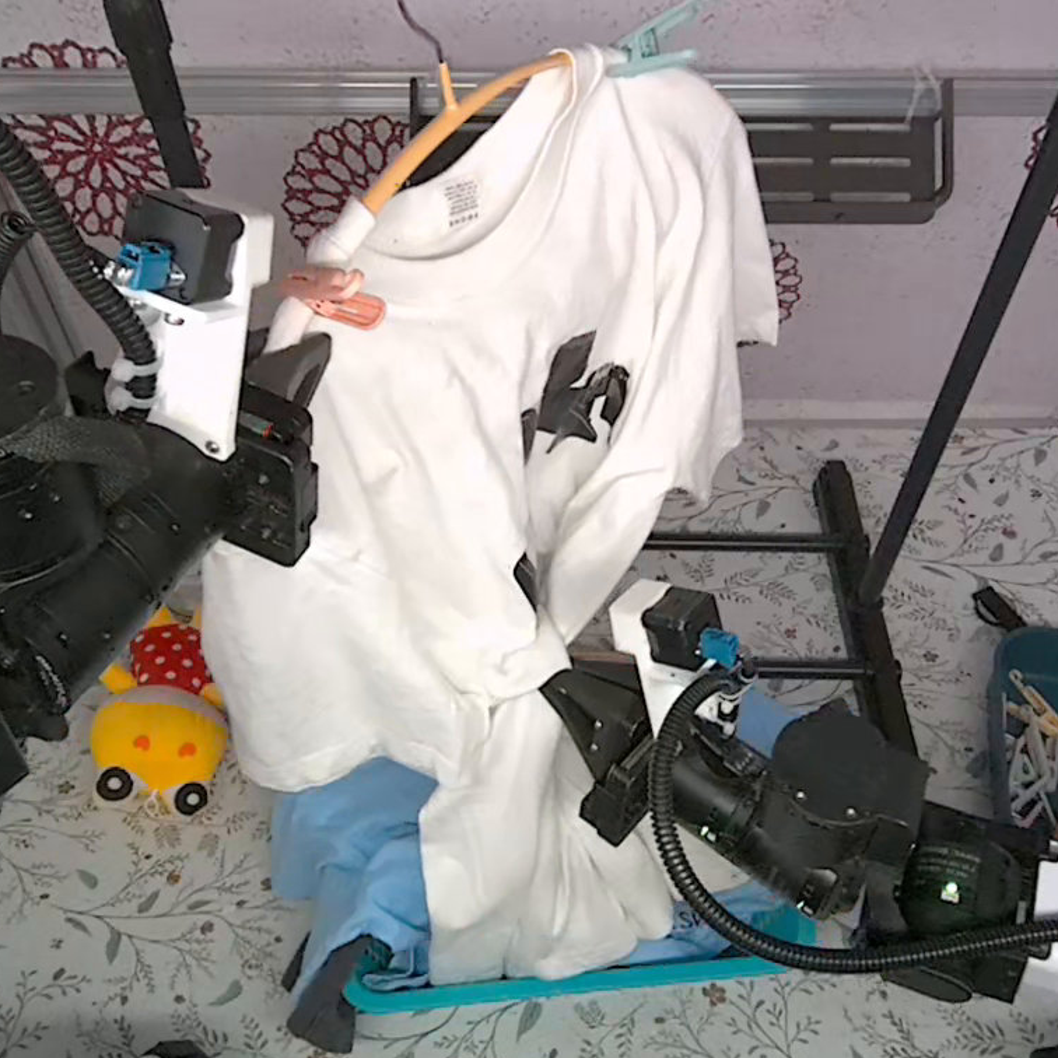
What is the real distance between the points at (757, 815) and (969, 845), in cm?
10.2
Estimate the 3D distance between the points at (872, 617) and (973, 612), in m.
0.122
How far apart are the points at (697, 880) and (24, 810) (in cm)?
73.9
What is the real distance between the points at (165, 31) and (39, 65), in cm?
41.7
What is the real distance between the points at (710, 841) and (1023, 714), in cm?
56.1
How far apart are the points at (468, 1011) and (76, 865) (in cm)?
36.5
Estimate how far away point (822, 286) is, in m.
1.145
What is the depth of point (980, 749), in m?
0.973
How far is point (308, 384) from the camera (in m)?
0.470
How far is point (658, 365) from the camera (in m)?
0.657
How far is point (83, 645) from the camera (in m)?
0.345
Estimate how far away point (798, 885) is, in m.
0.514
